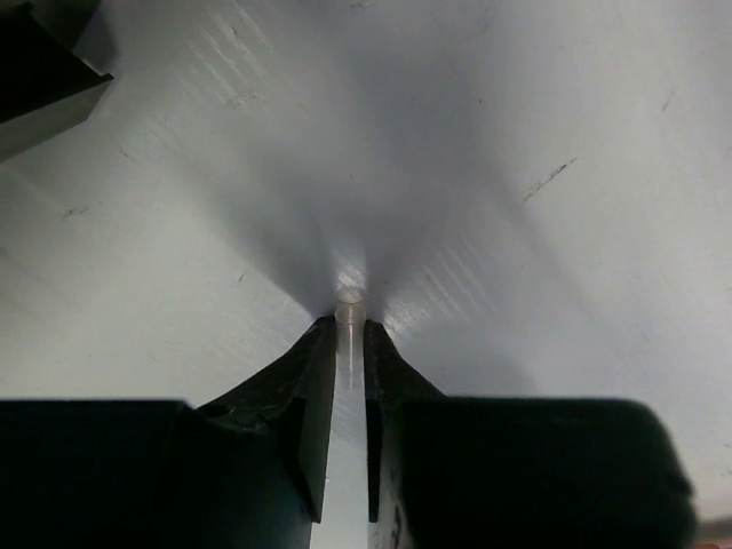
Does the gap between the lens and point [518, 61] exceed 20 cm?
No.

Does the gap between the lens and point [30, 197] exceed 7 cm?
Yes.

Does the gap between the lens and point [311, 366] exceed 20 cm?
No.

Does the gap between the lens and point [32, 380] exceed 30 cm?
No.

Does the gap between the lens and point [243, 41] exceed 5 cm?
Yes.

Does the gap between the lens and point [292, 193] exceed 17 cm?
No.

